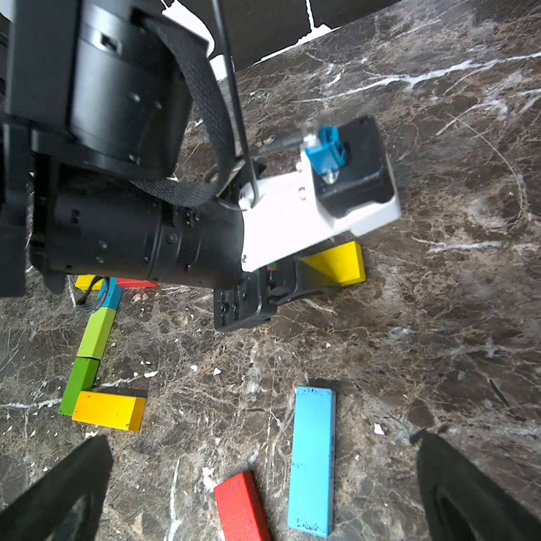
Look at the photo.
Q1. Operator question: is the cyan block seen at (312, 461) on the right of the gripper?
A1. yep

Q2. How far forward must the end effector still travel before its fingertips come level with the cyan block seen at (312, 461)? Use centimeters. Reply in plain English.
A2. In the gripper's forward direction, the gap from the tips to the cyan block seen at (312, 461) measures 7.7 cm.

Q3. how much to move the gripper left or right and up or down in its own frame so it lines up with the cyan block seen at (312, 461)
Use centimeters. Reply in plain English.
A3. To line the gripper up with the cyan block seen at (312, 461) in its own frame, it should move 3.8 cm to the right and 11.8 cm down.

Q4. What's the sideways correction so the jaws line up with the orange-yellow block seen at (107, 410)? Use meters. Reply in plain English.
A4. Seen from the wrist camera, the orange-yellow block seen at (107, 410) is offset from the fingertips by 0.159 m to the left.

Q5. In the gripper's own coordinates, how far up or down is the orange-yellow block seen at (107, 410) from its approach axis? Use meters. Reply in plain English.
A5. The up/down offset of the orange-yellow block seen at (107, 410) from the tool axis, in the gripper frame, is 0.170 m down.

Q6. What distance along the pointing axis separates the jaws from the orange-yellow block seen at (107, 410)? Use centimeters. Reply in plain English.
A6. The orange-yellow block seen at (107, 410) lies ahead of the gripper tips, along the gripper axis, by 16.3 cm.

